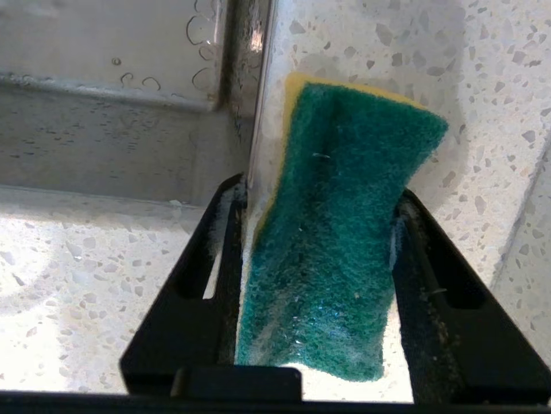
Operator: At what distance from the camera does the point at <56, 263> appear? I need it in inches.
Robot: About 4.9 in.
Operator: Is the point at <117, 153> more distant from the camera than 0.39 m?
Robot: No.
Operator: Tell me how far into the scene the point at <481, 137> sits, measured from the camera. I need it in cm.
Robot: About 12.5 cm.
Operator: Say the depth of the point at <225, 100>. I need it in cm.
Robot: About 27.9 cm.
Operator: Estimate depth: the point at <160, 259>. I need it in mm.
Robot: About 128 mm.
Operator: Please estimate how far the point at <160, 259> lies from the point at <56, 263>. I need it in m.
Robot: About 0.034 m.
